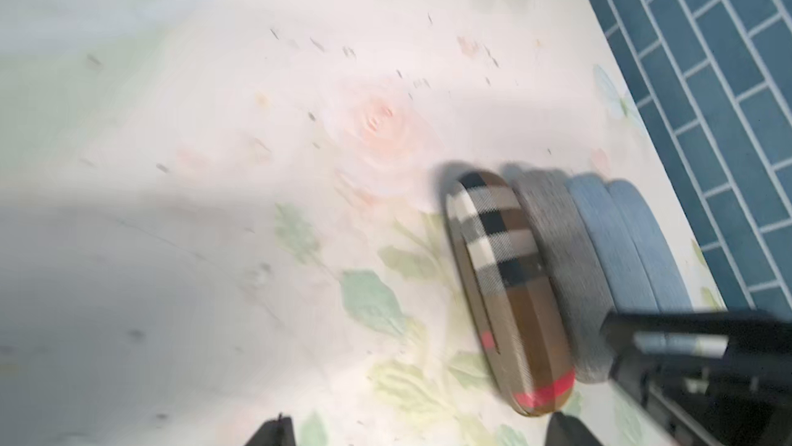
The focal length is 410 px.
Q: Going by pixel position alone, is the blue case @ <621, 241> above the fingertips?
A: Yes.
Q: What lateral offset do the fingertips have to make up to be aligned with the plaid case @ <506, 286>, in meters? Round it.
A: Just about 0.06 m to the right.
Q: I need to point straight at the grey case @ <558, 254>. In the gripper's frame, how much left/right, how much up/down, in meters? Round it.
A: Move the gripper 0.10 m to the right and 0.09 m down.
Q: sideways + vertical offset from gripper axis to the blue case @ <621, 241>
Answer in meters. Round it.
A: To center the blue case @ <621, 241> on the tool axis, the gripper moves 0.18 m to the right and 0.11 m down.
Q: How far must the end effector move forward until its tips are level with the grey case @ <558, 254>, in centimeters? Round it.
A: 19 cm from the fingertips.
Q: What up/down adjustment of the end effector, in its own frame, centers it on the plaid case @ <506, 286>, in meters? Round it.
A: The gripper should go 0.09 m down.
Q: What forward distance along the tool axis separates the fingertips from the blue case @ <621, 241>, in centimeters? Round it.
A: Around 24 cm to go.
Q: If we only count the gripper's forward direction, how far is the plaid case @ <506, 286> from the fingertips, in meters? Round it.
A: Roughly 0.15 m ahead of the tips.
